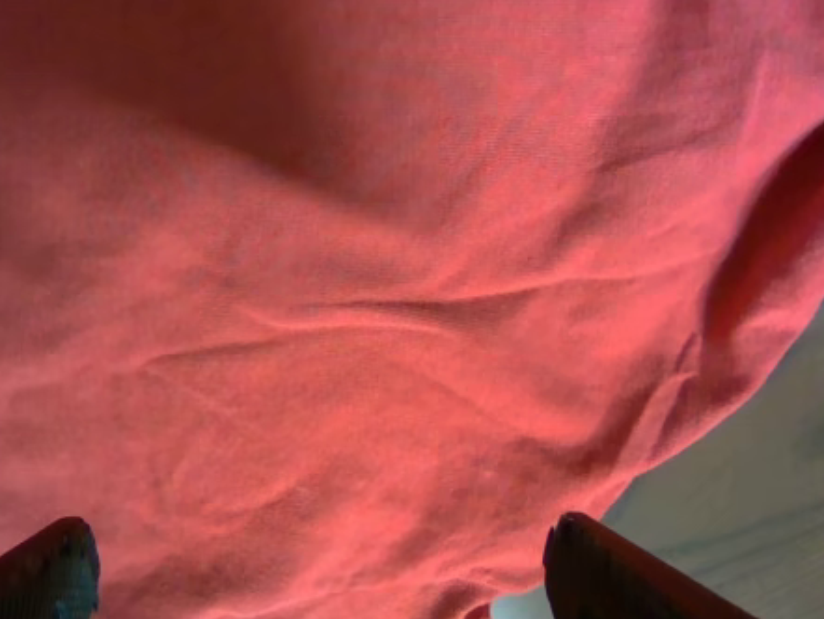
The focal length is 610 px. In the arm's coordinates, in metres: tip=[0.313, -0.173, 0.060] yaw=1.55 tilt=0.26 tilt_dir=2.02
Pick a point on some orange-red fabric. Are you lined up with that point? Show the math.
Orange-red fabric: pixel (278, 282)
Where the gripper would land: (256, 371)
Gap right in the picture ≈ 0.006 m
Gap up in the picture ≈ 0.024 m
Picture right, in the arm's axes = (cos(yaw), sin(yaw)) = (cos(1.55), sin(1.55)) = (0.021, 1.000)
Picture up, in the arm's axes = (-sin(yaw), cos(yaw)) = (-1.000, 0.021)
Move = gap right × picture right + gap up × picture up = 0.006 × (0.021, 1.000) + 0.024 × (-1.000, 0.021) = (-0.024, 0.007) m
Goal = tip + move = (0.313, -0.173) + (-0.024, 0.007) = (0.289, -0.166) m
Distance to move = √((-0.024)² + 0.007²) = 0.025 m
Lined up (within 0.02 m)? 0.025 ≥ 0.02, so no
